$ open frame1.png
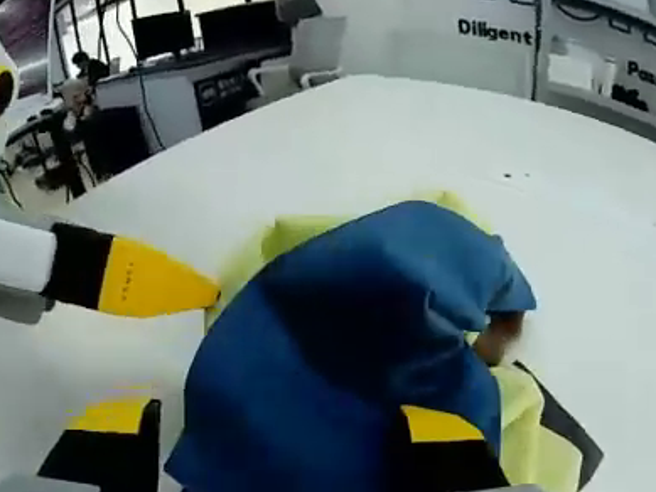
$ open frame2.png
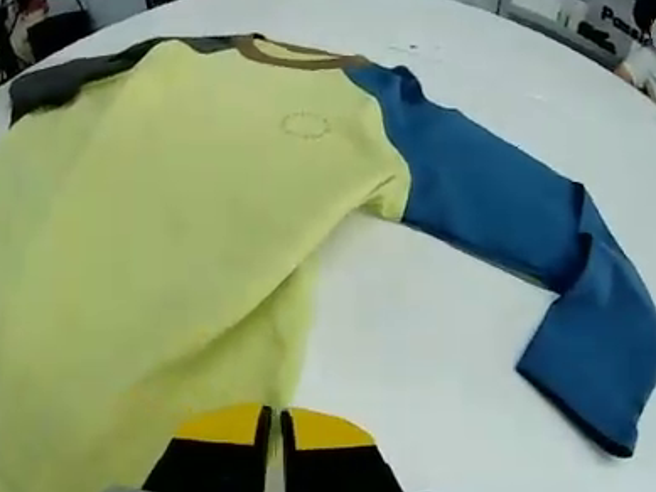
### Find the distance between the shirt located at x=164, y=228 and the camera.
~16.2 centimetres

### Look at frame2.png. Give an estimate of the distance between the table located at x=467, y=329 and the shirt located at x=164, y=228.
~15.3 centimetres

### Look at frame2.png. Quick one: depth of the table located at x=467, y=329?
~15.1 centimetres

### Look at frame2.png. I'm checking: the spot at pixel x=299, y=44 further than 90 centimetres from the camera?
no

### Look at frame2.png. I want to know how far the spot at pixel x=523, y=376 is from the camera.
~13.8 centimetres

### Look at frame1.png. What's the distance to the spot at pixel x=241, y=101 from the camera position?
~213.0 centimetres

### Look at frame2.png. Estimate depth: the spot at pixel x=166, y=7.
~49.2 centimetres

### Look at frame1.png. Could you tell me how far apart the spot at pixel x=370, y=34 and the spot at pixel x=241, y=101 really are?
~105.3 centimetres

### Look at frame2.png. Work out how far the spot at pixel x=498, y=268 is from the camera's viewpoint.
~17.5 centimetres

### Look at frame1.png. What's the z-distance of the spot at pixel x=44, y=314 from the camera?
~21.9 centimetres

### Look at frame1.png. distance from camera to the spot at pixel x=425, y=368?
~9.8 centimetres

